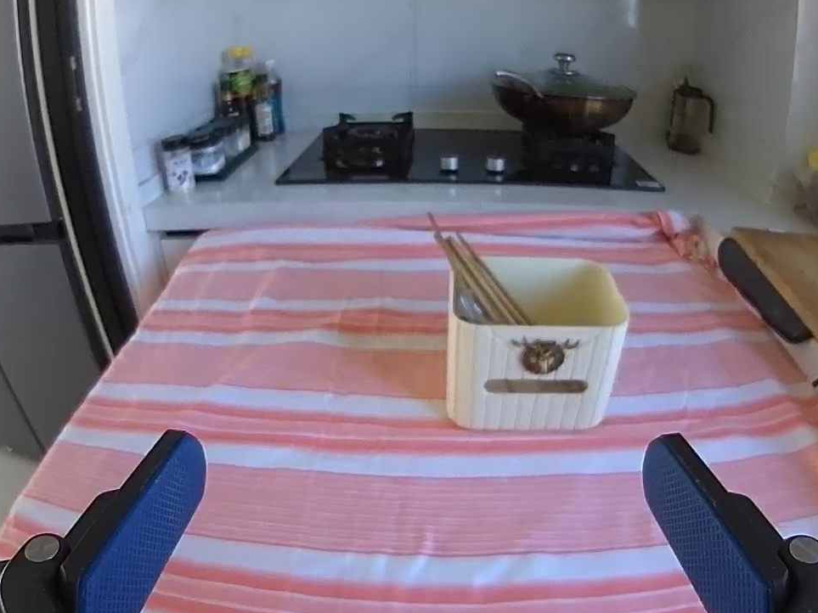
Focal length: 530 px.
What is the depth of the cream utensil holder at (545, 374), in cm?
47.2
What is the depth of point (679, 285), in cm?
72.6
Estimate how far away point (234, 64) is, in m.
1.20
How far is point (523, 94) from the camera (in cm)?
96.9
